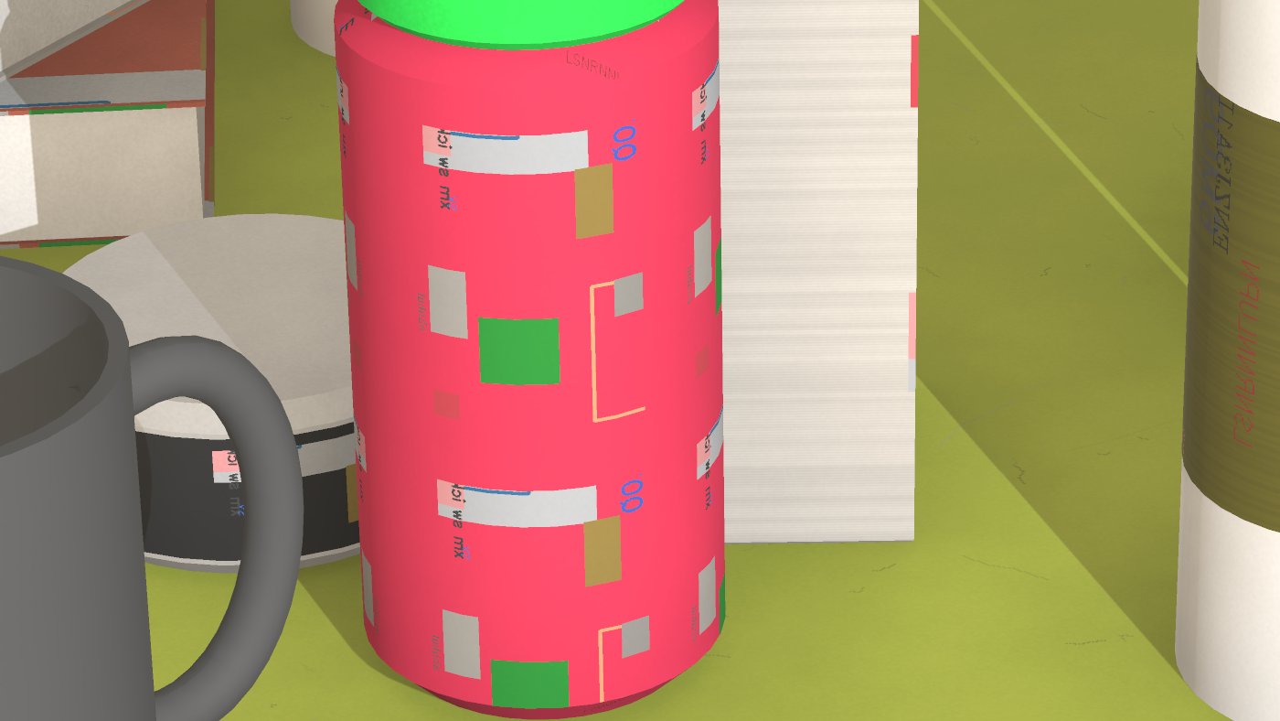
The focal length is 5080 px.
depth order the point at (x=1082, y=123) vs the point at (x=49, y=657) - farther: The point at (x=1082, y=123).
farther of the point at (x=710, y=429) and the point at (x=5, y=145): The point at (x=5, y=145).
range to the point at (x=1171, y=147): 1076 millimetres.
